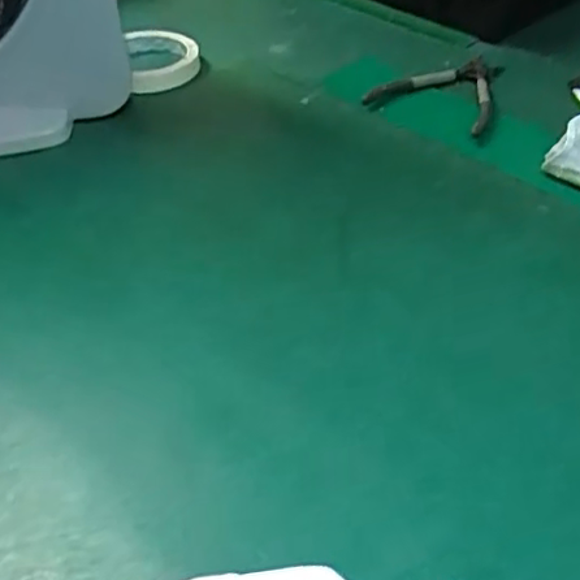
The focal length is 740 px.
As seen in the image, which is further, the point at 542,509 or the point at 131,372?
the point at 131,372

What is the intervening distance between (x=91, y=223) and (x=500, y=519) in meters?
0.34

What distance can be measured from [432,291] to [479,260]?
0.150 ft

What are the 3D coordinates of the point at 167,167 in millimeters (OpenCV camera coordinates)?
(-92, -92, 570)

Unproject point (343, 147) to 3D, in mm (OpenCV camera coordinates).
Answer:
(42, -110, 575)

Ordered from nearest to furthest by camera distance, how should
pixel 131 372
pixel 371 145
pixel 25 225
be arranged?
pixel 131 372 → pixel 25 225 → pixel 371 145

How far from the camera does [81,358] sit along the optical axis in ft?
1.43

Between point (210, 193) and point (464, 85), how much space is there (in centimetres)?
27.3

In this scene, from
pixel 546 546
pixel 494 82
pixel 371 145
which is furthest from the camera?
pixel 494 82

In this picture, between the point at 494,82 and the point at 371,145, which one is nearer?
the point at 371,145

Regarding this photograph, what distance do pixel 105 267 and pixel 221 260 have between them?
0.254 ft

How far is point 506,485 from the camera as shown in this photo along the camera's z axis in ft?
1.13

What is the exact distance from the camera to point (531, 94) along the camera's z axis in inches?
25.37

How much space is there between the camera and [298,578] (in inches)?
9.46

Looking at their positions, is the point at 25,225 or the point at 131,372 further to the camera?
the point at 25,225

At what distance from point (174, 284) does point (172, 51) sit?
12.63 inches

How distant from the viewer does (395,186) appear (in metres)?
0.53

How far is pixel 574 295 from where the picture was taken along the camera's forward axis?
43.7cm

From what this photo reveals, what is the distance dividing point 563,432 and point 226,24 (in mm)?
551

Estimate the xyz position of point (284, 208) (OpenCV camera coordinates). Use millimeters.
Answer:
(-4, -56, 515)

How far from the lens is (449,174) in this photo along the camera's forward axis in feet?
1.81

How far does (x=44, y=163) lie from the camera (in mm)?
592

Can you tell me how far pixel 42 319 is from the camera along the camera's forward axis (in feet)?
1.51
